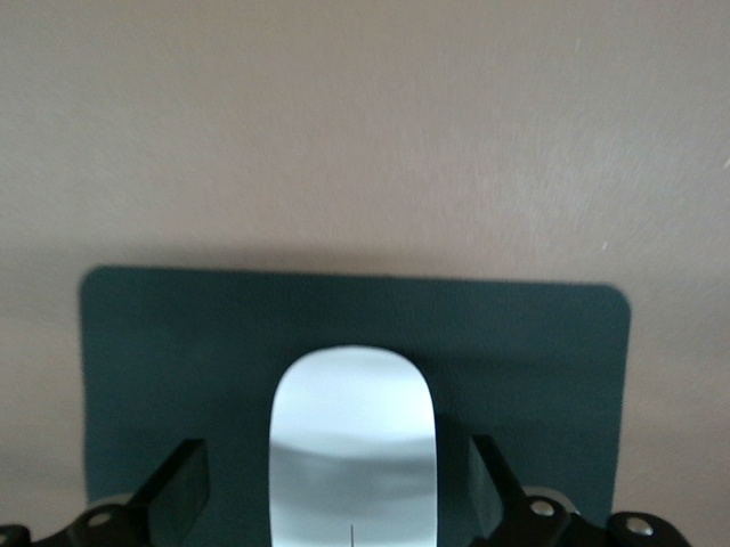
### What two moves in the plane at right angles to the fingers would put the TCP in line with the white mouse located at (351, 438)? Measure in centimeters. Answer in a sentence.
Aligning the claw with the white mouse located at (351, 438) in the gripper's own frame takes 0.5 cm to the right and 0.8 cm up.

